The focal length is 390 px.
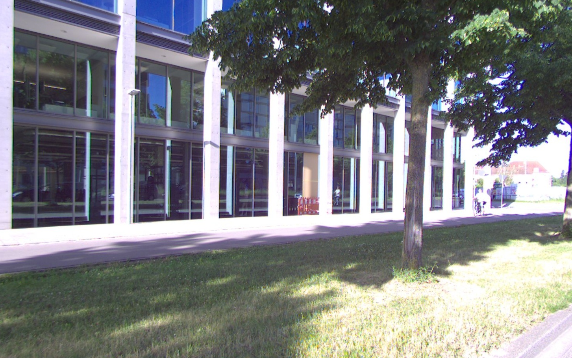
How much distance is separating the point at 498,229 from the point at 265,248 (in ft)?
32.5

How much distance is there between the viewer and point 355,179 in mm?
29063

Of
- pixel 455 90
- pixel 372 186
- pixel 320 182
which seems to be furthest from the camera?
pixel 372 186

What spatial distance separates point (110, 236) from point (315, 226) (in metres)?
7.39

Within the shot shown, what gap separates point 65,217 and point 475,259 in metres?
15.0

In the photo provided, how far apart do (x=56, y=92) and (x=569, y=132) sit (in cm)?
2618

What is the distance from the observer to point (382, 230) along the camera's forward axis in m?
14.3

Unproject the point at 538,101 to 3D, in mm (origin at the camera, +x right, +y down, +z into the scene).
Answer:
(7785, -2304, 12614)

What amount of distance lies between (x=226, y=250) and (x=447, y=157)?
27225 mm

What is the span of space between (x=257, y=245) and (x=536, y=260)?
6051mm

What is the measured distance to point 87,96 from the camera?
53.5 ft

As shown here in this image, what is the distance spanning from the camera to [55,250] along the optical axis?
27.2ft

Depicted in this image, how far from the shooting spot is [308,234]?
40.4ft

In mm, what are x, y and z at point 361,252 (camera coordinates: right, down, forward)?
(1688, 1588, 8878)

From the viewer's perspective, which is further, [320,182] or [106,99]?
[320,182]

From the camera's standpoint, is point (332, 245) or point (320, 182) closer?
point (332, 245)

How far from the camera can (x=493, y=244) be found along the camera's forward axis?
1064cm

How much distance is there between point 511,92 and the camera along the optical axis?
14.3m

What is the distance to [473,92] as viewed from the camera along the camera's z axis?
13797 millimetres

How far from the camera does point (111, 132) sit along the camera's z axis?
50.0 feet

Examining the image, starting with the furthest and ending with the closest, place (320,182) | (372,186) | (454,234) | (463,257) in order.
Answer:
(372,186) > (320,182) > (454,234) > (463,257)

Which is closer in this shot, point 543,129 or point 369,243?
point 369,243

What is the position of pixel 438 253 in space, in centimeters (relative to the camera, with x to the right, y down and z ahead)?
(340, 162, 896)
